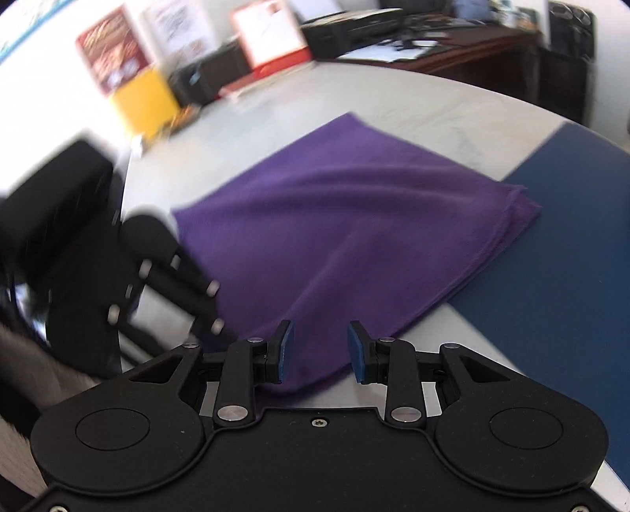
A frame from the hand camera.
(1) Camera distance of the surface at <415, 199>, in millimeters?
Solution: 274
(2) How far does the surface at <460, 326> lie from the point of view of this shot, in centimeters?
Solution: 19.0
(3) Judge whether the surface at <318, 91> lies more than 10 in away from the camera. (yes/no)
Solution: Yes.
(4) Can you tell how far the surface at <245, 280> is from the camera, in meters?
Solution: 0.278
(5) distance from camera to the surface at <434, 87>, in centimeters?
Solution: 45.4
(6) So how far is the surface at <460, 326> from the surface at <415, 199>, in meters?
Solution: 0.136
